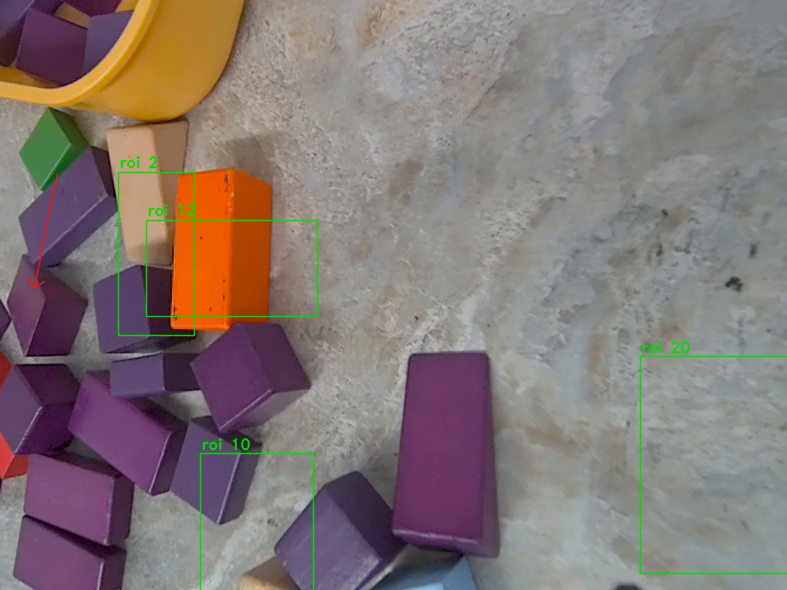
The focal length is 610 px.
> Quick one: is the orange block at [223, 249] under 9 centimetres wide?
yep
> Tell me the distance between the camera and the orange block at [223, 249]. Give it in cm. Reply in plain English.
It's roughly 25.3 centimetres from the lens.
